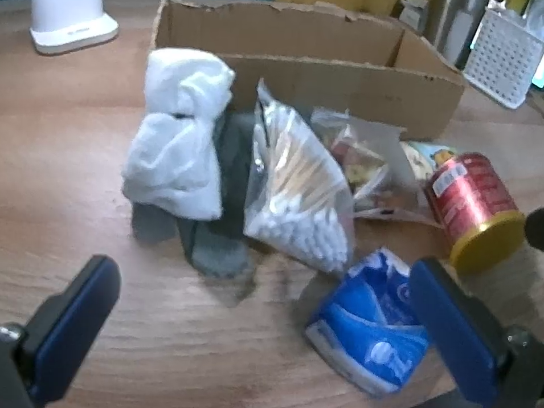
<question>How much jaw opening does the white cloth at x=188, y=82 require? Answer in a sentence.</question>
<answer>A grasp on the white cloth at x=188, y=82 requires a jaw opening of about 4.7 centimetres.</answer>
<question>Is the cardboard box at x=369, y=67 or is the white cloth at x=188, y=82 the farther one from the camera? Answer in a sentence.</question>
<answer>Of the cardboard box at x=369, y=67 and the white cloth at x=188, y=82, the one with the larger depth is the cardboard box.</answer>
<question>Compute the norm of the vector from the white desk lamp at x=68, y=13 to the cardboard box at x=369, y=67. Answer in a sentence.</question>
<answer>The distance from the white desk lamp at x=68, y=13 to the cardboard box at x=369, y=67 is 33.3 centimetres.</answer>
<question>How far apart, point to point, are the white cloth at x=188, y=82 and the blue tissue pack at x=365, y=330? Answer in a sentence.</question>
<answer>The straight-line distance between the white cloth at x=188, y=82 and the blue tissue pack at x=365, y=330 is 15.0 centimetres.</answer>
